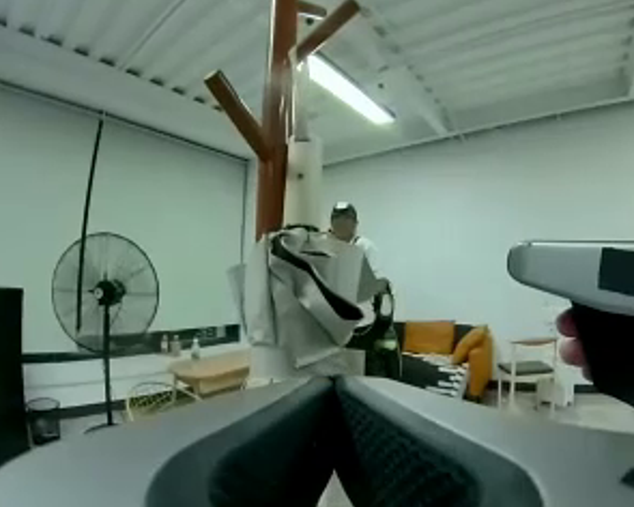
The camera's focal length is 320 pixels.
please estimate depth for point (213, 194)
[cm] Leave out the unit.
412.9
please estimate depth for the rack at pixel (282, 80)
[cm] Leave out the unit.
34.8
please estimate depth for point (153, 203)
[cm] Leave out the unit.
351.6
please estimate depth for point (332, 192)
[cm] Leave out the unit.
489.1
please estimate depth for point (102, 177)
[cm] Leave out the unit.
305.1
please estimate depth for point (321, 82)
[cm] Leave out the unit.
242.2
